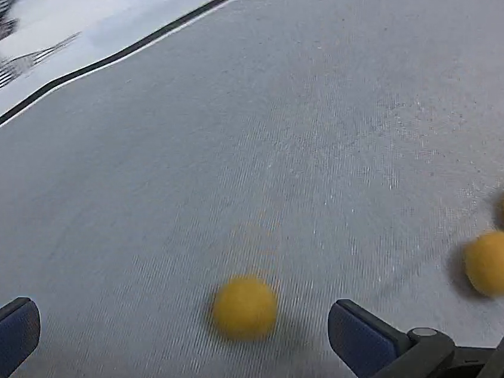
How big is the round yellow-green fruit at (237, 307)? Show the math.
Real span ≈ 2.5 cm
Opposite edges: (212, 307), (276, 307)
Span in the image = 276 - 212 = 64 px
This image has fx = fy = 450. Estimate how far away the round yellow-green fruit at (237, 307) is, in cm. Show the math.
Distance from the camera = focal length × real span / span in the image = 450 × 2.5 / 64 = 17.6 cm
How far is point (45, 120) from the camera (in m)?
0.26
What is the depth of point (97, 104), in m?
0.26
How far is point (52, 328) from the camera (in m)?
0.19
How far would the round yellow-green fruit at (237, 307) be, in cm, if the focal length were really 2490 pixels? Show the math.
Distance from the camera = focal length × real span / span in the image = 2490 × 2.5 / 64 = 97.3 cm
